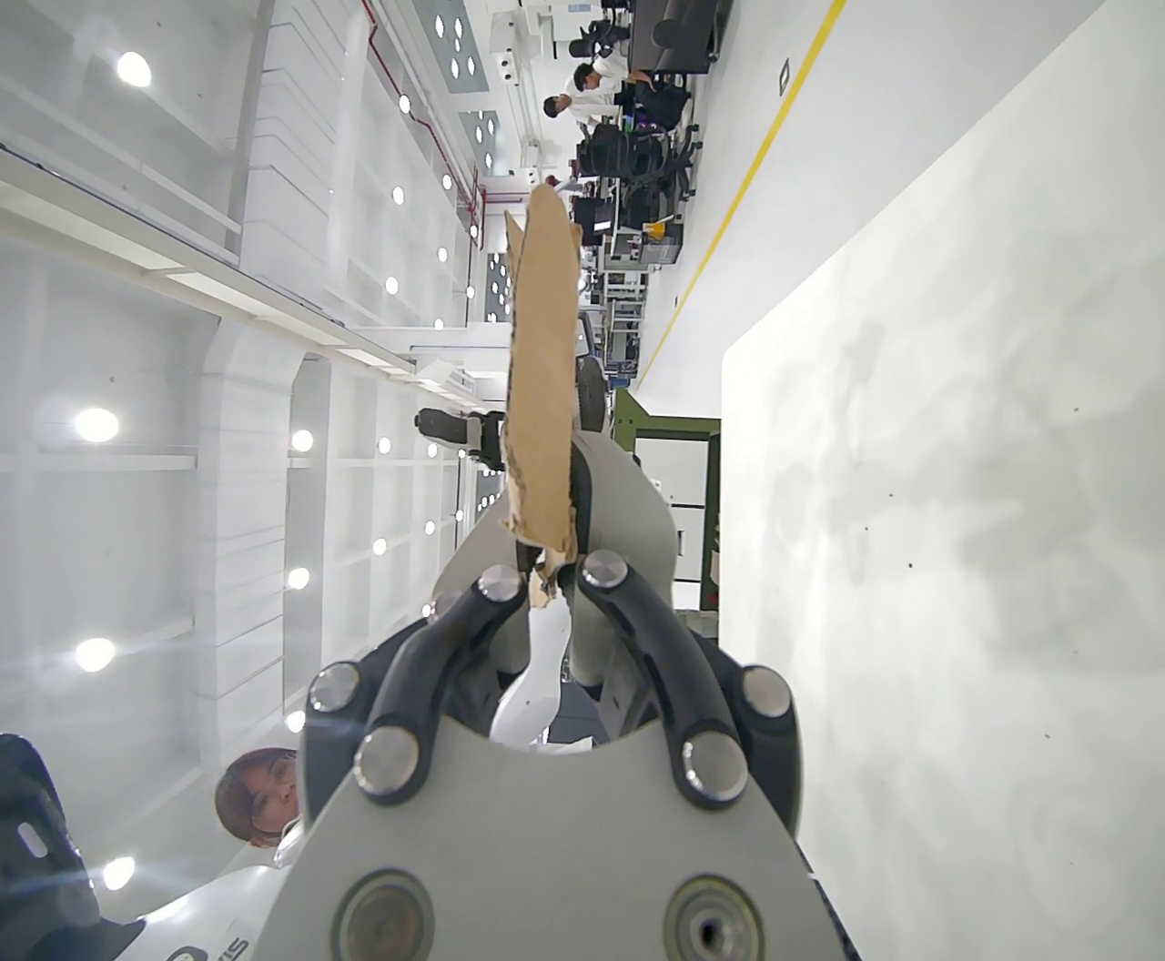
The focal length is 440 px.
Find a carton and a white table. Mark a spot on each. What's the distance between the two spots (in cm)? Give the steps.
Carton: pixel (541, 362), depth ≈ 10.2 cm
White table: pixel (957, 546), depth ≈ 24.8 cm
Difference across the image ≈ 25.1 cm
Depth difference = 24.8 − 10.2 = 14.6 cm
Straight-line distance = √(difference across the image² + depth difference²) = √(25.1² + 14.6²) = 29.0 cm
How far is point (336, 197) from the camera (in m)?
4.50
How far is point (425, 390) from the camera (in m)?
6.39
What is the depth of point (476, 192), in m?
6.80
